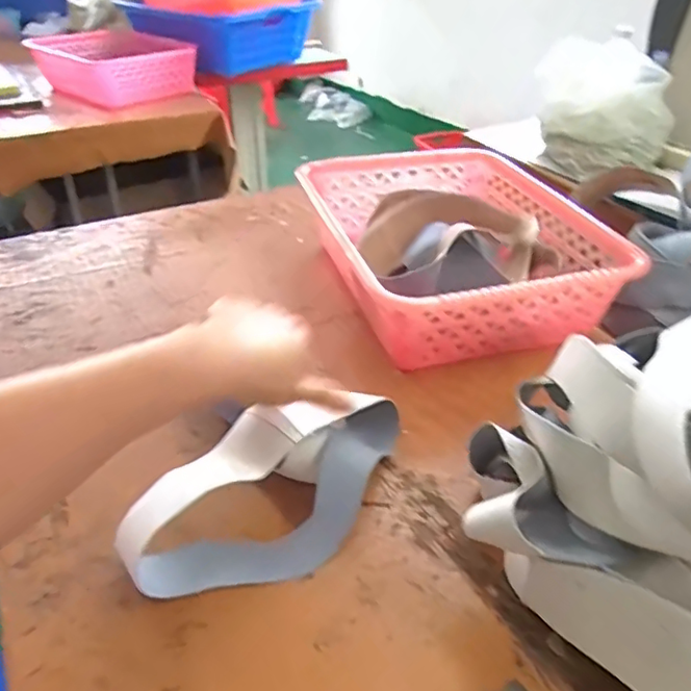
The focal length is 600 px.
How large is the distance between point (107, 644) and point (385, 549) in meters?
0.22

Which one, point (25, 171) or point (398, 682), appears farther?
point (25, 171)

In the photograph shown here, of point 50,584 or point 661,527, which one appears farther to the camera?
point 50,584

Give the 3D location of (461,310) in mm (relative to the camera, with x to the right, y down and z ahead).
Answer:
(119, -36, 611)

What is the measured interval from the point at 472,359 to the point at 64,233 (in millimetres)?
675

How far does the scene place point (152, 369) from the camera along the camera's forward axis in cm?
34.1

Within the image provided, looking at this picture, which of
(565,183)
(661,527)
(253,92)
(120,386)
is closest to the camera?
(120,386)

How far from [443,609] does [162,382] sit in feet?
0.90

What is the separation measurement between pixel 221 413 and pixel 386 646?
0.897 ft

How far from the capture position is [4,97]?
55.42 inches

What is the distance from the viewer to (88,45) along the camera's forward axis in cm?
161.8

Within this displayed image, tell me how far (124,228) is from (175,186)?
30.28 inches

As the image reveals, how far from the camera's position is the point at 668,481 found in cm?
36.2

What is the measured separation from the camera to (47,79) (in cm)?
163.3

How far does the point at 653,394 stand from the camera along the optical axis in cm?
39.7

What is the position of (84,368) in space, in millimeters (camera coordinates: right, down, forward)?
(-144, 13, 330)

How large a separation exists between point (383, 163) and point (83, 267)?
466 millimetres

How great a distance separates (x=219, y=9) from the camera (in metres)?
1.51

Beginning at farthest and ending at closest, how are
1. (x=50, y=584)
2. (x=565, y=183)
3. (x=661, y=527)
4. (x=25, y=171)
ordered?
(x=25, y=171)
(x=565, y=183)
(x=50, y=584)
(x=661, y=527)

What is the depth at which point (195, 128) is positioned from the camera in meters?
1.45

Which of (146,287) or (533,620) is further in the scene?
(146,287)

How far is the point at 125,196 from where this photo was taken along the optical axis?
1632 millimetres

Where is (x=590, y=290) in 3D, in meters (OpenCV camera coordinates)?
(0.268, -0.060, 0.653)
